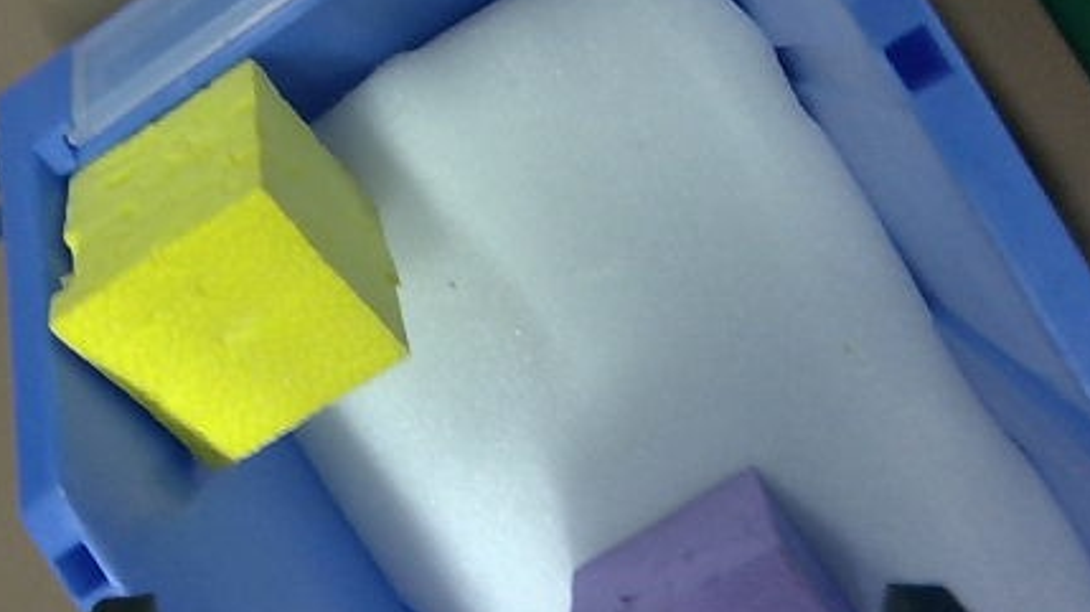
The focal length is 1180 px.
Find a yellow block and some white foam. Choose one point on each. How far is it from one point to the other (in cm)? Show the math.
Yellow block: pixel (229, 290), depth: about 25.9 cm
White foam: pixel (659, 298), depth: about 32.5 cm
Offset across the image: about 10.8 cm
Depth offset = 32.5 - 25.9 = 6.6 cm
Total distance = sqrt(offset across the image^2 + depth offset^2) = sqrt(10.8^2 + 6.6^2) = 12.7 cm
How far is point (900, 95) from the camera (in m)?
0.205
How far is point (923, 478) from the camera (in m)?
0.319
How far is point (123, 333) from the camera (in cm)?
26.4
